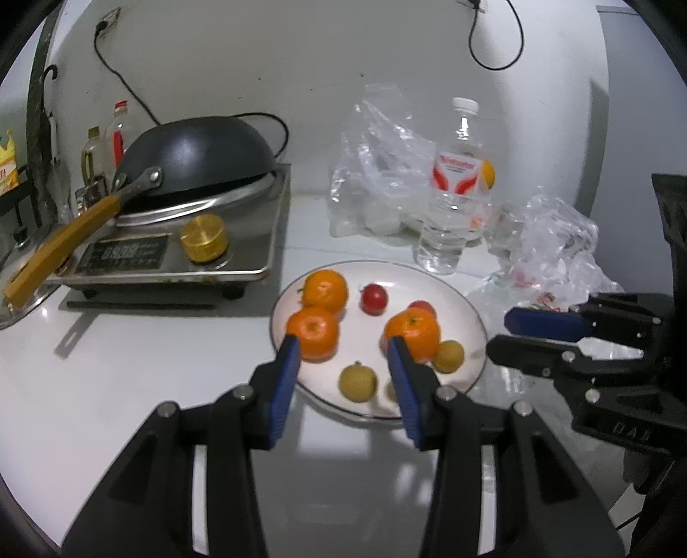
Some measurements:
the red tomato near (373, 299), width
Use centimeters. 2.5
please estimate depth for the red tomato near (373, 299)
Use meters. 0.232
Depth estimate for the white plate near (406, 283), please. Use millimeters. 264
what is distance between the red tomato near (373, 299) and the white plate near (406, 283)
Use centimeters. 5.2
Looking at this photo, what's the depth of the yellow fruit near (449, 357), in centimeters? 17.7
